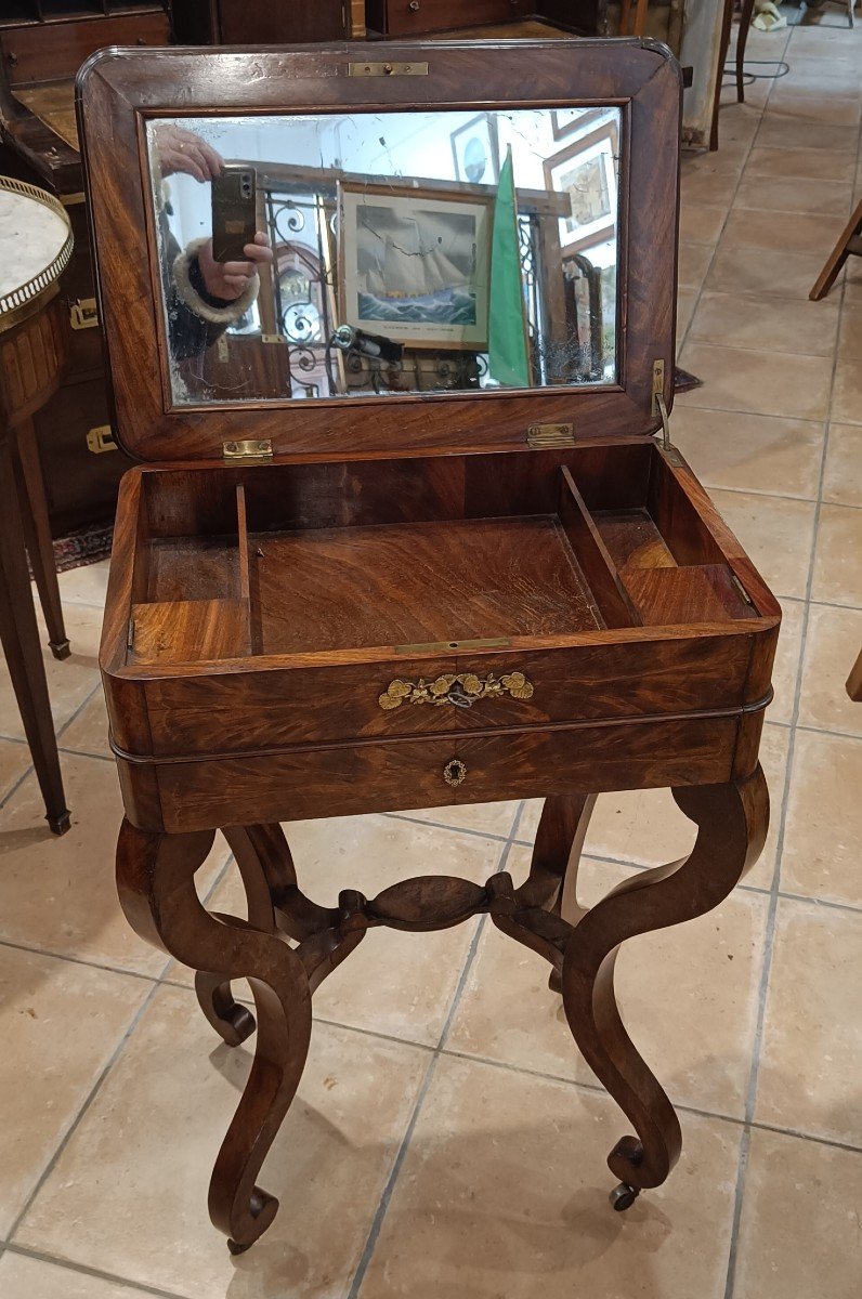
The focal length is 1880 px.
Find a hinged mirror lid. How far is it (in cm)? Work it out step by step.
Location: (384, 247)
Endpoints: (99, 252), (676, 236)
Apparent size = √((676 − 99)² + (252 − 236)²) = 577 px
True size ≈ 50.0 cm
Distance from the camera = focal length × true size / apparent size = 1880 × 50.0 / 577 = 162.9 cm
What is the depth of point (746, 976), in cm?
210.4
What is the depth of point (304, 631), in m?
1.562
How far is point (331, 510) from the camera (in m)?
1.673
